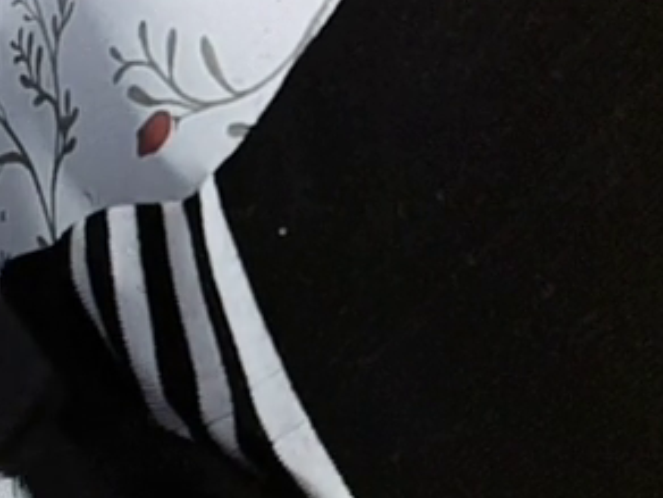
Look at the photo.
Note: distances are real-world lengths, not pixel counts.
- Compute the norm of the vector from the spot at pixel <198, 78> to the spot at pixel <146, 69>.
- 0.017m
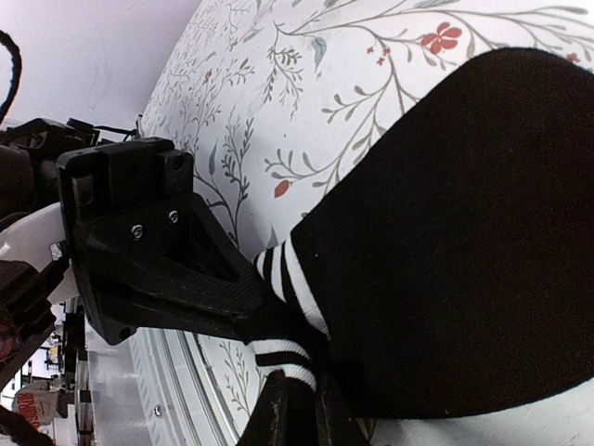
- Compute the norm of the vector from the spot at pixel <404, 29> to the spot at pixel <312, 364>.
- 0.126m
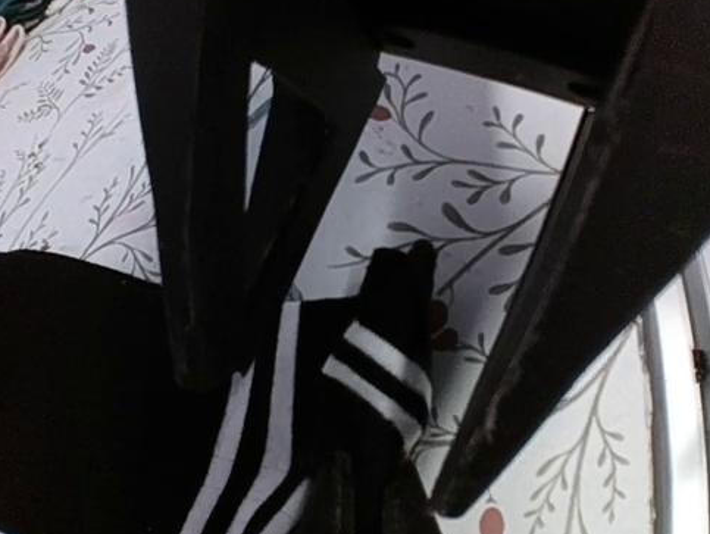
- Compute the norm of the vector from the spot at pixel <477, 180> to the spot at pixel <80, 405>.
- 0.126m
